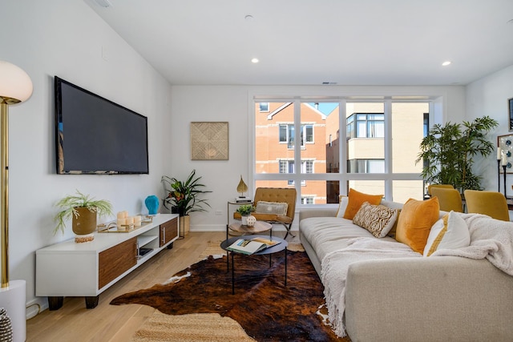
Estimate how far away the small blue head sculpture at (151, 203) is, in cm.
348.4
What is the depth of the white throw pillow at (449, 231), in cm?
163.4
